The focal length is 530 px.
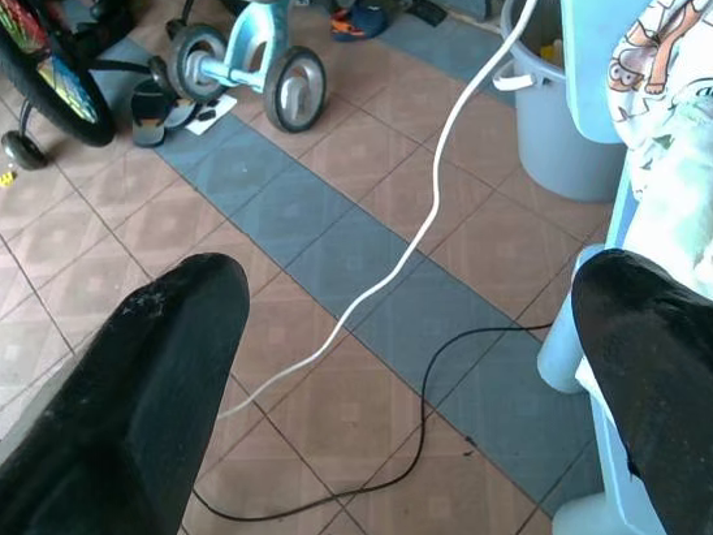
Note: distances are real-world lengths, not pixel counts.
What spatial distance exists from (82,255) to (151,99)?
40.2cm

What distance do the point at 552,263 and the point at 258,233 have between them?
55.3 centimetres

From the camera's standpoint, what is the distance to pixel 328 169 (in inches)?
42.19

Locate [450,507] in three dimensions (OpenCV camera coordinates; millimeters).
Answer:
(136, 343, 753)

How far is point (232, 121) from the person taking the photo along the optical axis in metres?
1.203

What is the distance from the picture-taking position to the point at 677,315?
68 mm

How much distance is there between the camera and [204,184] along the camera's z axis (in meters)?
1.131

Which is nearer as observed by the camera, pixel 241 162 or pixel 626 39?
pixel 626 39

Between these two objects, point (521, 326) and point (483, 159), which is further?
point (483, 159)

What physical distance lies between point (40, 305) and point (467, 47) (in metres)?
1.051

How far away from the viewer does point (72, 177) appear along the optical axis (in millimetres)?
1231

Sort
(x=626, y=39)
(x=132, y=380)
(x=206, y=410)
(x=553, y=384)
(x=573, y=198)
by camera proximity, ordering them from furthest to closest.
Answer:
(x=573, y=198)
(x=553, y=384)
(x=626, y=39)
(x=206, y=410)
(x=132, y=380)

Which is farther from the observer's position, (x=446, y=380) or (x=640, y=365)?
(x=446, y=380)

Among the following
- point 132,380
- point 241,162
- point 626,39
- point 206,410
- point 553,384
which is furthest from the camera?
point 241,162

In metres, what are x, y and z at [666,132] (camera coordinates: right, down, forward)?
(0.154, -0.067, 0.250)

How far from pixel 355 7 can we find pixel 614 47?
3.371 feet

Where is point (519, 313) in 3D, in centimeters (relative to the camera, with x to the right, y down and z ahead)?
(26.8, 7.4, 85.1)

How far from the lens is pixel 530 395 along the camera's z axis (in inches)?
31.16

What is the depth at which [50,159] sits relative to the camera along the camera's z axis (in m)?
1.280

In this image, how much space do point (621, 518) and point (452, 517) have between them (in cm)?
35.1

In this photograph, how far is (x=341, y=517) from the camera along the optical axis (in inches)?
30.63

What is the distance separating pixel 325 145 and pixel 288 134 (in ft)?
0.320

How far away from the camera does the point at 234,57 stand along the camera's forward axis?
3.744 ft
